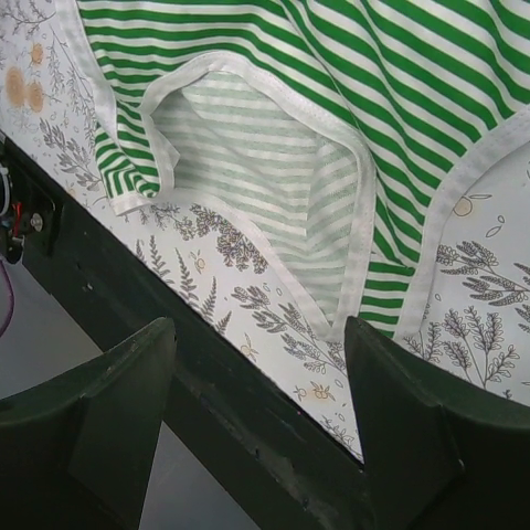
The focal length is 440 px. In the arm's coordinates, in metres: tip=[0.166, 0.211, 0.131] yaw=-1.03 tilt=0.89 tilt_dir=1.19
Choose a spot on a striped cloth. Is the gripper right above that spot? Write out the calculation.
Striped cloth: pixel (384, 104)
Spot straight below the gripper: (371, 276)
Gap right in the picture ≈ 0.009 m
Gap up in the picture ≈ 0.082 m
Picture right, in the arm's axes = (cos(yaw), sin(yaw)) = (cos(-1.03), sin(-1.03)) = (0.515, -0.857)
Picture up, in the arm's axes = (-sin(yaw), cos(yaw)) = (0.857, 0.515)
Move = gap right × picture right + gap up × picture up = 0.009 × (0.515, -0.857) + 0.082 × (0.857, 0.515) = (0.075, 0.035) m
Target = tip + move = (0.166, 0.211) + (0.075, 0.035) = (0.241, 0.246) m
Length of the move = √(0.075² + 0.035²) = 0.083 m
Lined up (within 0.02 m)? 0.083 ≥ 0.02, so no
